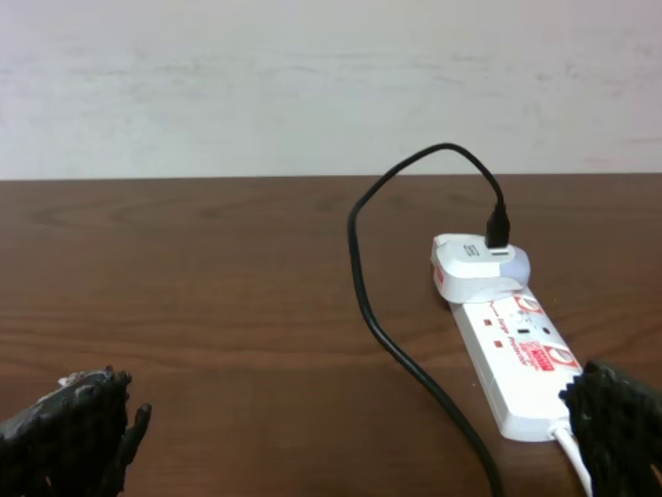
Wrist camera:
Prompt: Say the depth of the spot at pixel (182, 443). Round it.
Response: Estimated at 27 centimetres.

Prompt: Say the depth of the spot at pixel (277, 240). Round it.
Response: Estimated at 47 centimetres.

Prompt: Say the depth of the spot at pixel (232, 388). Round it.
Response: Estimated at 30 centimetres.

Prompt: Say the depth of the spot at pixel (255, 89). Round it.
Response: Estimated at 55 centimetres.

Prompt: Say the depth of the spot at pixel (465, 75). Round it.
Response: Estimated at 55 centimetres.

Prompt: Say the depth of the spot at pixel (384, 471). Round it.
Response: Estimated at 25 centimetres.

